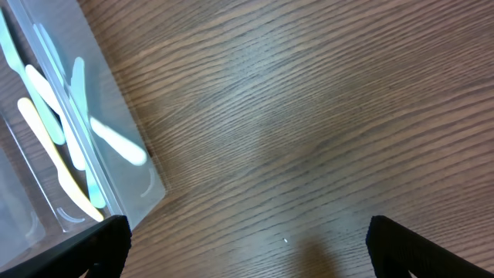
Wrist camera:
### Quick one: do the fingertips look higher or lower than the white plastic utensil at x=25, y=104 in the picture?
Lower

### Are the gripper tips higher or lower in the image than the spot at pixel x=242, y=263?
Higher

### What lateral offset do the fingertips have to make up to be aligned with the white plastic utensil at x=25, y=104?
Left by 0.265 m

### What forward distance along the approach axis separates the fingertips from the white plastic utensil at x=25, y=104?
0.214 m

